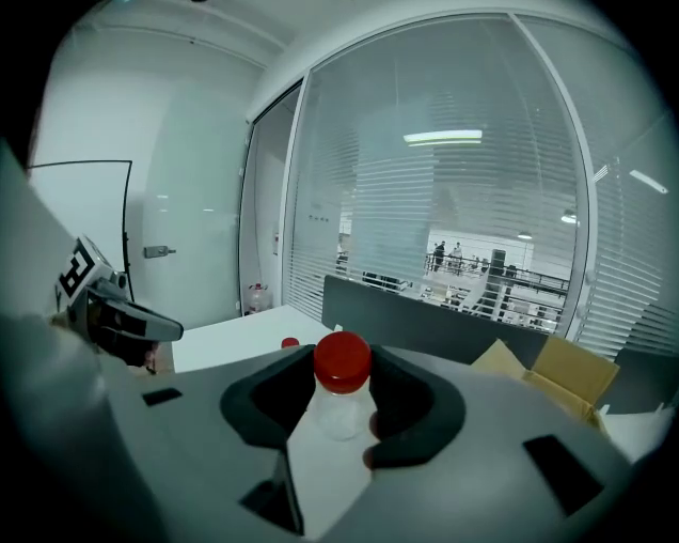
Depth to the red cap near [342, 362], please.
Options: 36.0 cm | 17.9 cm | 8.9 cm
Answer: 8.9 cm
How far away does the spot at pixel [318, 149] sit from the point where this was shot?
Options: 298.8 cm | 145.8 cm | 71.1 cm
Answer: 71.1 cm
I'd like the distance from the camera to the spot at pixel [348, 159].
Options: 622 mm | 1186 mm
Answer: 622 mm
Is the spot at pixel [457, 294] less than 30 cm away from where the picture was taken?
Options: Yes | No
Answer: No
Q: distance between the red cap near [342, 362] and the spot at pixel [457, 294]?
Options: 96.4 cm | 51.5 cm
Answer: 51.5 cm
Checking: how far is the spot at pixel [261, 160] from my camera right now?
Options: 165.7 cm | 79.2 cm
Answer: 165.7 cm
